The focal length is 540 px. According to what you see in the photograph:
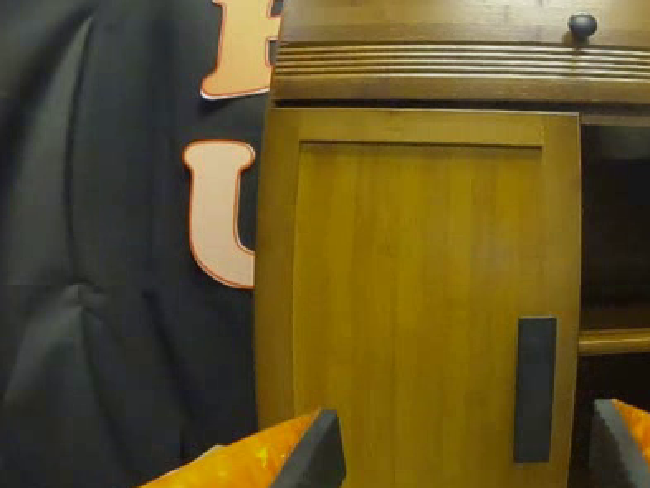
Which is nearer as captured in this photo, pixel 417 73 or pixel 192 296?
pixel 417 73

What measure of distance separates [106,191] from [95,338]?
33.1 centimetres

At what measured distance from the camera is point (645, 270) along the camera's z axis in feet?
2.335

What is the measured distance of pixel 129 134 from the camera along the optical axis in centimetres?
105.1

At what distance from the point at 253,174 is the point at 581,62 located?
26.46 inches

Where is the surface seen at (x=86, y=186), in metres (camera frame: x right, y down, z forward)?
(-0.492, -0.112, 1.000)

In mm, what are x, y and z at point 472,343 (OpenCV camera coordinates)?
(121, 99, 433)

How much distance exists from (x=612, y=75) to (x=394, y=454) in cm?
44.4

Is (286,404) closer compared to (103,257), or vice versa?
(286,404)

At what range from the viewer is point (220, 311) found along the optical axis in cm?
102.5

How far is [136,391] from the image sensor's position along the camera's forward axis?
103.8 centimetres

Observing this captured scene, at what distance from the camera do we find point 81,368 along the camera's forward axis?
3.136 ft

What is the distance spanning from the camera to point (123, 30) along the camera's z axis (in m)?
1.043

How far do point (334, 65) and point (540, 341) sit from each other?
332 millimetres

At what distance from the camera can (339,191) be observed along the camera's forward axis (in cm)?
45.8

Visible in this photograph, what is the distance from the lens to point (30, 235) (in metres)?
0.904

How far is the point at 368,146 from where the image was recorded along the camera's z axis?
17.74 inches

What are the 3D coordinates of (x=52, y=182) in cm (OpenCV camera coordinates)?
(-54.9, -11.1, 94.7)

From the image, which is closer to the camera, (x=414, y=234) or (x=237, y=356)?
(x=414, y=234)

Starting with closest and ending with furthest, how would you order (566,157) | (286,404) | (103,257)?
(566,157)
(286,404)
(103,257)

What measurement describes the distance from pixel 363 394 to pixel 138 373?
74.5 cm

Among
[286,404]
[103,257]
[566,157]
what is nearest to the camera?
[566,157]

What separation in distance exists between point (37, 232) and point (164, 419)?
504 millimetres
